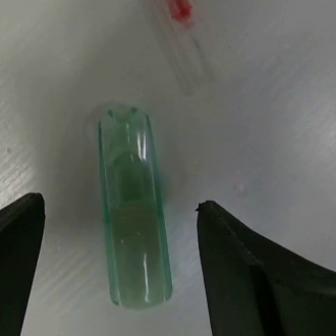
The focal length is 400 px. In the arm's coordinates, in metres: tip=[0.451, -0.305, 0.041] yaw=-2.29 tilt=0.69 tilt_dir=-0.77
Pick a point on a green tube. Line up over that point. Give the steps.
Green tube: pixel (135, 209)
Going straight down, the gripper lands at: (118, 197)
Error right in the picture ≈ 0.007 m
Error up in the picture ≈ -0.005 m
Picture right, in the arm's axes = (cos(yaw), sin(yaw)) = (cos(-2.29), sin(-2.29)) = (-0.659, -0.752)
Picture up, in the arm's axes = (-sin(yaw), cos(yaw)) = (0.752, -0.659)
Move = error right × picture right + error up × picture up = 0.007 × (-0.659, -0.752) + (-0.005) × (0.752, -0.659) = (-0.008, -0.002) m
New position = tip + move = (0.451, -0.305) + (-0.008, -0.002) = (0.443, -0.307) m
Distance to move = √((-0.008)² + (-0.002)²) = 0.008 m
Already lined up (within 0.02 m)? 0.008 < 0.02, so yes
